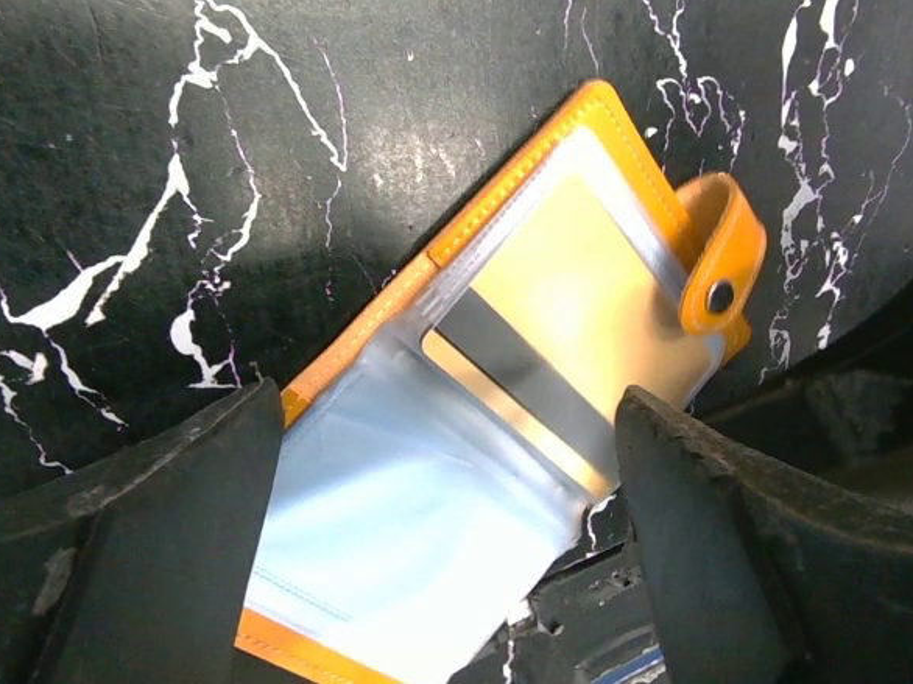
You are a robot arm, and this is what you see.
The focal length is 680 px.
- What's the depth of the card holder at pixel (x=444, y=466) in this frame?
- 0.172 m
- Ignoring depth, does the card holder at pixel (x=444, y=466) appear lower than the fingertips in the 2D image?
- yes
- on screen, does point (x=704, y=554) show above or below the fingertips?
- below
